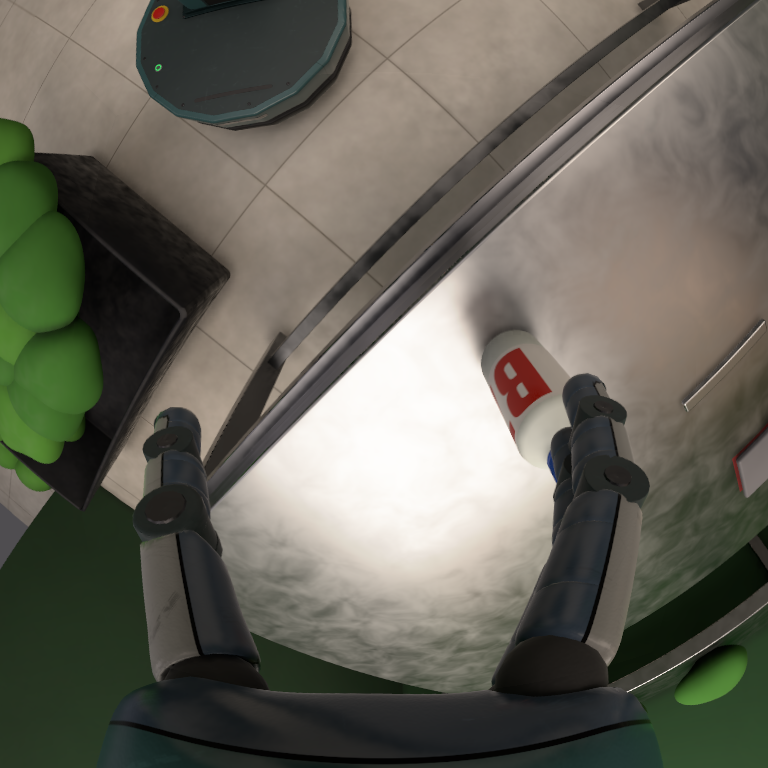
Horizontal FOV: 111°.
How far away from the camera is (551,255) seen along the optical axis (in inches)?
11.21

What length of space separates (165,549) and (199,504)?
1.4 cm

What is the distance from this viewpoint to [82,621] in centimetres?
106.7

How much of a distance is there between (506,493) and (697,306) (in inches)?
11.16

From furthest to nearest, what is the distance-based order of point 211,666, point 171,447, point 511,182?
1. point 511,182
2. point 171,447
3. point 211,666

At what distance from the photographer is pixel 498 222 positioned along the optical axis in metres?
0.28

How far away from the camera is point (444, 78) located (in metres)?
0.85

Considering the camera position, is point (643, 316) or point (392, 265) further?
point (392, 265)

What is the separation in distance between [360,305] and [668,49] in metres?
1.03

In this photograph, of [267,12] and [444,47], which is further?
[444,47]

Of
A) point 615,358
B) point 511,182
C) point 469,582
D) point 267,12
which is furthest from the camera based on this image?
point 267,12

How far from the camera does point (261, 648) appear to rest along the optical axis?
1610mm

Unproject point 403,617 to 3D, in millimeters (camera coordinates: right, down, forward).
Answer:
(30, 358, 537)

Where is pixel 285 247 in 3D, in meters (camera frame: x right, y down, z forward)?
(-0.287, -0.398, 1.086)

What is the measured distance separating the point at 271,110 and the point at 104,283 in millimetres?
834

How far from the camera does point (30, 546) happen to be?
3.553ft

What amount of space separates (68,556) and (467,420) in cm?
180.0

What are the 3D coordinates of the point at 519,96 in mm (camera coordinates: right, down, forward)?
(382, -810, 869)

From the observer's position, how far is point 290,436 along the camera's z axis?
0.36 meters

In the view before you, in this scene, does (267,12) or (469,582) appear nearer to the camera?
(469,582)

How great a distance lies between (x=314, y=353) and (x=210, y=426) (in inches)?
20.39

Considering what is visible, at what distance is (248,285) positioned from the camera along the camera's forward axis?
113.8cm

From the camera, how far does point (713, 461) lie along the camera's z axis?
0.40 metres
